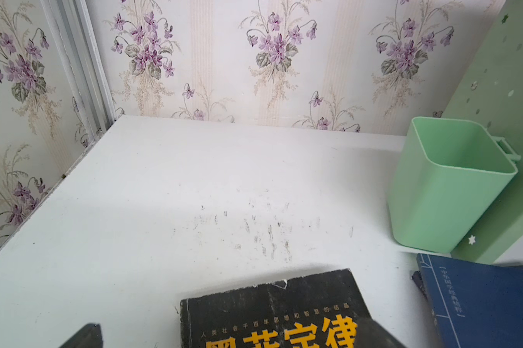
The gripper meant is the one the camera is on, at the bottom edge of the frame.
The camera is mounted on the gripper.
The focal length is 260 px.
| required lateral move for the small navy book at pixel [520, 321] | right |
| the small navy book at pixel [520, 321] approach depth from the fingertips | 6.8 centimetres |
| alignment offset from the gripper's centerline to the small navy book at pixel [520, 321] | right 21.9 centimetres / down 8.4 centimetres |
